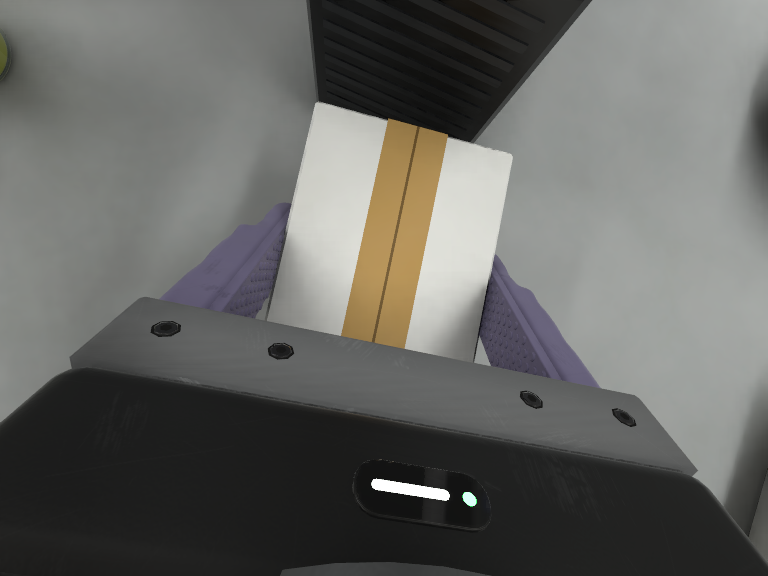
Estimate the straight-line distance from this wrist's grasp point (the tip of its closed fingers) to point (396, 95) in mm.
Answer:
81

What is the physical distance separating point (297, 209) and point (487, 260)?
83 millimetres

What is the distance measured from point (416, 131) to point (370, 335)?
3.49 inches

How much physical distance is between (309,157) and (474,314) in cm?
9.5

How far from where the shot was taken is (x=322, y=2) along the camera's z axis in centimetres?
14.7

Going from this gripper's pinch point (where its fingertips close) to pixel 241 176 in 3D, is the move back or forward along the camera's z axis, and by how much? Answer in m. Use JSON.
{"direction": "forward", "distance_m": 0.050}

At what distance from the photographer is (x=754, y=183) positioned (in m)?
0.284

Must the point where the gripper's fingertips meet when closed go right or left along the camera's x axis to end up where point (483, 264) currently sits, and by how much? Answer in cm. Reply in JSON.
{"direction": "right", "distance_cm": 4.2}

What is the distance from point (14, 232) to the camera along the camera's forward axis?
21.7 centimetres

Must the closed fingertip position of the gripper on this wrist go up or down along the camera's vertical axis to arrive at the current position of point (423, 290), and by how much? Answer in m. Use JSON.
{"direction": "down", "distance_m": 0.021}

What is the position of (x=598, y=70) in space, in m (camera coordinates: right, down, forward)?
(0.160, -0.162, 0.272)

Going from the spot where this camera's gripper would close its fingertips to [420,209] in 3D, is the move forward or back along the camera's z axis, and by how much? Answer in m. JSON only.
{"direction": "back", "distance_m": 0.031}

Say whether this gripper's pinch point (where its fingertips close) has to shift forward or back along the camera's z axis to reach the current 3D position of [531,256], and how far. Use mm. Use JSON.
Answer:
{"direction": "forward", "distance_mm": 73}

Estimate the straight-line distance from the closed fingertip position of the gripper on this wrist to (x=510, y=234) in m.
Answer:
0.115

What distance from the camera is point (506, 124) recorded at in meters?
0.260

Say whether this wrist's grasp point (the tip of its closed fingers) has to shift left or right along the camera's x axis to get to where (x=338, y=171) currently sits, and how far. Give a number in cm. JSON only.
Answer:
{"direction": "left", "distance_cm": 2.0}

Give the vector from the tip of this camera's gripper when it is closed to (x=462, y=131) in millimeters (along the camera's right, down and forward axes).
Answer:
(42, -65, 12)

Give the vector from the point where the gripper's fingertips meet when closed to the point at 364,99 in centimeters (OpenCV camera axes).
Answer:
(-1.1, -8.5, 1.7)

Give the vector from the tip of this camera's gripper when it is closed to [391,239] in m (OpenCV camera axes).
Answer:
(0.002, -0.001, -0.033)

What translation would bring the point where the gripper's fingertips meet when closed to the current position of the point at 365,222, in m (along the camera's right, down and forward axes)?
(-0.008, -0.008, -0.033)
